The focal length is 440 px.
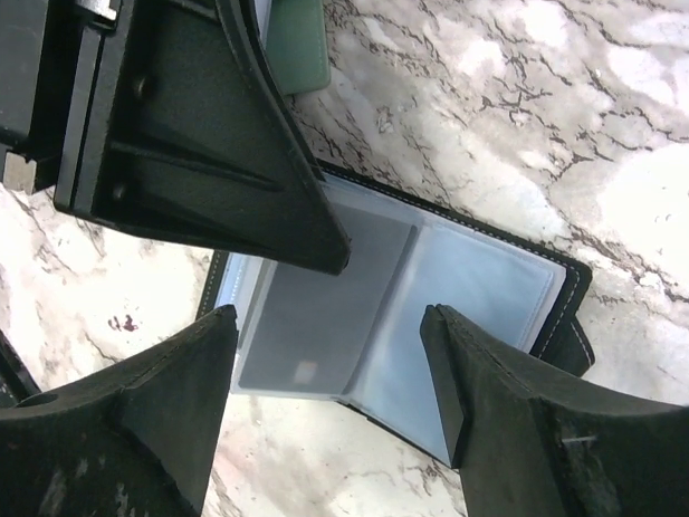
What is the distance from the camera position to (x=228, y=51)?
11.6 centimetres

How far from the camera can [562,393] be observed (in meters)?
0.073

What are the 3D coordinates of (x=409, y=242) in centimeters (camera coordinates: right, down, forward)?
(2.8, -0.7, 18.8)

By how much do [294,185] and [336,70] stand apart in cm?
8.7

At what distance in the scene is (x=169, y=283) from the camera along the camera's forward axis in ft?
0.788

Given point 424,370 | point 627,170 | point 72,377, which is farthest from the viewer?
point 72,377

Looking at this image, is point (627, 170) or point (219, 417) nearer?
point (219, 417)

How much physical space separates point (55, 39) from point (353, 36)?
12.2 cm

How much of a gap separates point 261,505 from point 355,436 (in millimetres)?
73

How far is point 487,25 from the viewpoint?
6.79 inches

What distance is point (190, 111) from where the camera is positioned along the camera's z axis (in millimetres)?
121

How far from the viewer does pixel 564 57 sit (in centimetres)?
16.4

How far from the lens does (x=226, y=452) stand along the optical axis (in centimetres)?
23.9

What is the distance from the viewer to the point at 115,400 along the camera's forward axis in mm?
77

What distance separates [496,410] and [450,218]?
10.9 cm

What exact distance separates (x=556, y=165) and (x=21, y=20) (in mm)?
172

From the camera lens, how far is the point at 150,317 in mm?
247

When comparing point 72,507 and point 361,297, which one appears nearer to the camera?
point 72,507

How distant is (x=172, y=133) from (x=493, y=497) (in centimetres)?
12.1

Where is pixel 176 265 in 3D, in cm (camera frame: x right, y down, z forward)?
(-9.0, 0.4, 23.7)

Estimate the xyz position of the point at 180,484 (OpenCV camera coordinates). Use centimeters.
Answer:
(-3.8, 5.3, 10.2)

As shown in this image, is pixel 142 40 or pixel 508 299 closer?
pixel 142 40

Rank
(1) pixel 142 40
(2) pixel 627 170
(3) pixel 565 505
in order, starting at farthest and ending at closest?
(2) pixel 627 170 > (1) pixel 142 40 > (3) pixel 565 505
